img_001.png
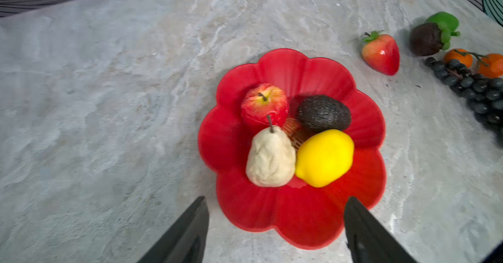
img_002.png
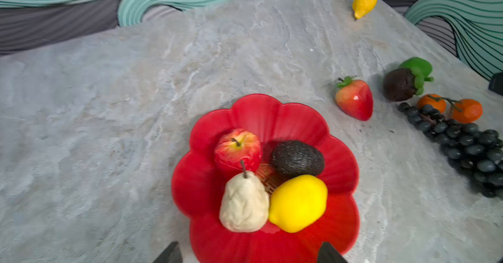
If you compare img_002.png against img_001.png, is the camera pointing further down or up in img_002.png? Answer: up
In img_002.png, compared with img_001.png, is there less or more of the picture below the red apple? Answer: less
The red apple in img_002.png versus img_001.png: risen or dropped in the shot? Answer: dropped
